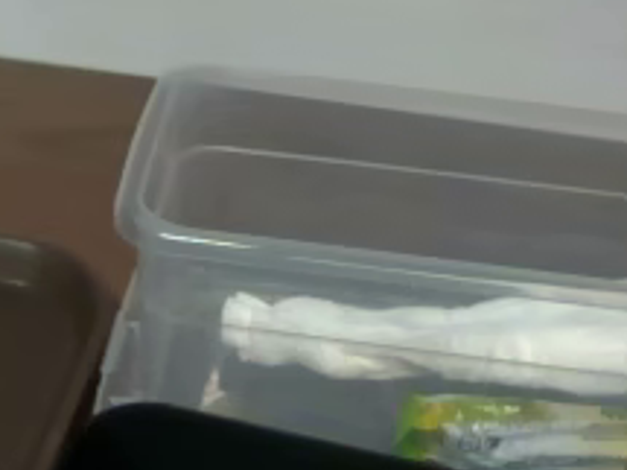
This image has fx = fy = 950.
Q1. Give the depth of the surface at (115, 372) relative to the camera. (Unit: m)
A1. ~0.345 m

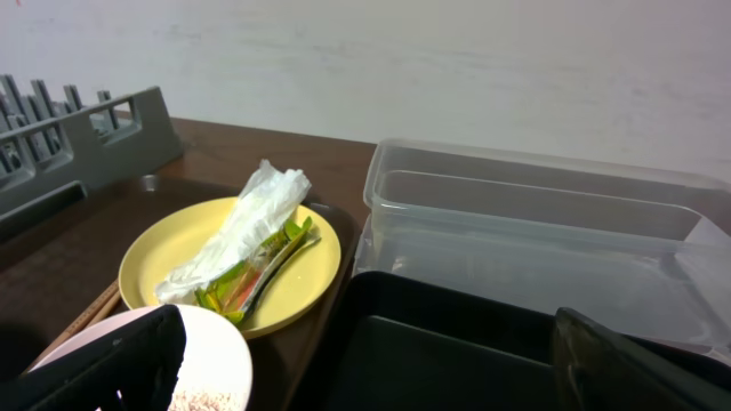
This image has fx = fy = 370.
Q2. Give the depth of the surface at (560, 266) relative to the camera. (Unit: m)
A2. ~0.335 m

